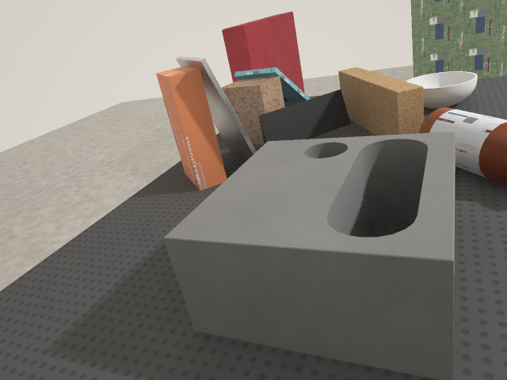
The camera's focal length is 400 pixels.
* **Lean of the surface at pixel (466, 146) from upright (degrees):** 17
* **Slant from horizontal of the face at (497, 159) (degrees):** 81
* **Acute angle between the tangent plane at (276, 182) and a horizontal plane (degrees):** 0
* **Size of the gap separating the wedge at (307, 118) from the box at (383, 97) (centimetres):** 0.8
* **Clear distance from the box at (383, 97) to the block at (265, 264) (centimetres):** 14.9
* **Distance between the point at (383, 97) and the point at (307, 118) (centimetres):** 12.6
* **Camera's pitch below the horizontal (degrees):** 24
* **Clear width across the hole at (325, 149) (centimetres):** 3.5
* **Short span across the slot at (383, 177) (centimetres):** 4.7
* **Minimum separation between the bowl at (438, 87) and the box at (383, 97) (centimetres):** 4.9
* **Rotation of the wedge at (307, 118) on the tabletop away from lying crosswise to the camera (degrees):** 27
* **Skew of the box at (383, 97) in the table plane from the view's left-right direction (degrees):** 83
